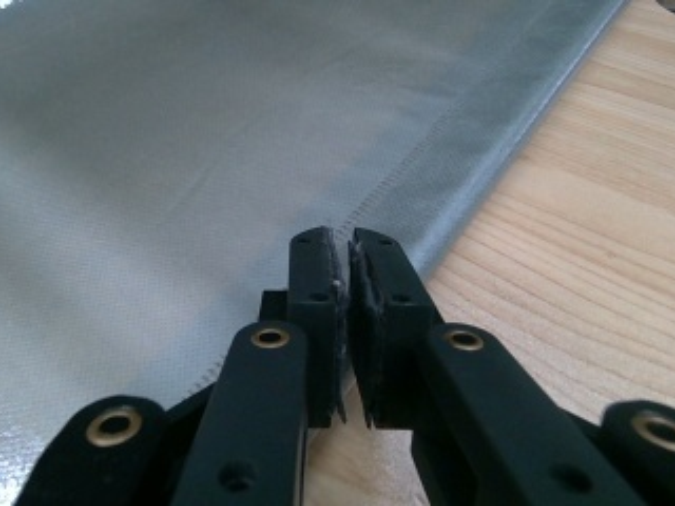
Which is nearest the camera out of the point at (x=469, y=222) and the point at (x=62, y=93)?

the point at (x=469, y=222)

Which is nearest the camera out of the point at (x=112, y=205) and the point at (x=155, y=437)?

the point at (x=155, y=437)

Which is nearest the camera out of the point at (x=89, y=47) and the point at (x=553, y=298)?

the point at (x=553, y=298)

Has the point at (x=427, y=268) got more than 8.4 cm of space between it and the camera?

yes

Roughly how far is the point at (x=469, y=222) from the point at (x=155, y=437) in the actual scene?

10.8 cm

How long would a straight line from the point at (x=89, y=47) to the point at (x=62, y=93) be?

3.3 cm

